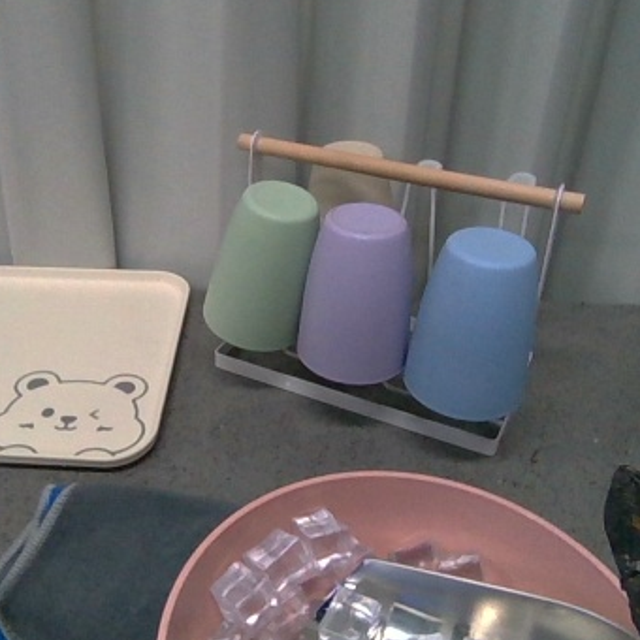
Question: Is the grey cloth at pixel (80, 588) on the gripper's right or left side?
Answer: Easy: left.

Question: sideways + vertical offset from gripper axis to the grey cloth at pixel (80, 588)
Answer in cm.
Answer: Go 8.7 cm left and 27.0 cm down.

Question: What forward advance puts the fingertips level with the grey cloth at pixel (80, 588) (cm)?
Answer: 20.9 cm from the fingertips.

